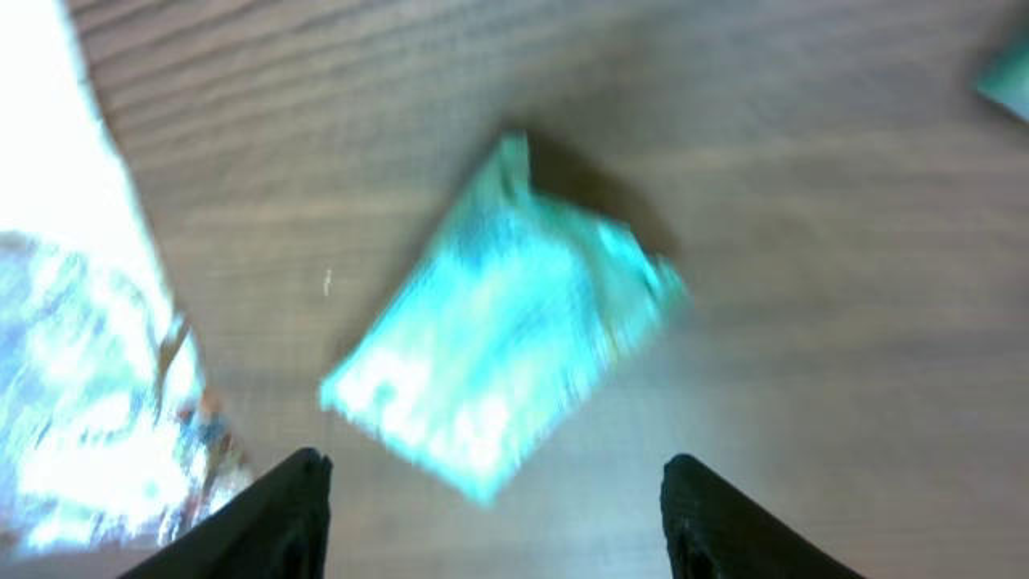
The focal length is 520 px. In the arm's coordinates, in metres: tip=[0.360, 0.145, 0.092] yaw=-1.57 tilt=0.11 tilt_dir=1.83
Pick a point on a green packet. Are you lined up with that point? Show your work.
Green packet: pixel (537, 296)
Where the gripper would land: (534, 305)
Error right in the picture ≈ 0.001 m
Error up in the picture ≈ 0.002 m
Picture right, in the arm's axes = (cos(yaw), sin(yaw)) = (cos(-1.57), sin(-1.57)) = (0.001, -1.000)
Picture up, in the arm's axes = (-sin(yaw), cos(yaw)) = (1.000, 0.001)
Move = error right * picture right + error up * picture up = 0.001 * (0.001, -1.000) + 0.002 * (1.000, 0.001) = (0.002, -0.001) m
Target = tip + move = (0.360, 0.145) + (0.002, -0.001) = (0.362, 0.144) m
Length of the move = sqrt(0.002^2 + (-0.001)^2) = 0.002 m
Lined up (within 0.02 m)? 0.002 < 0.02, so yes
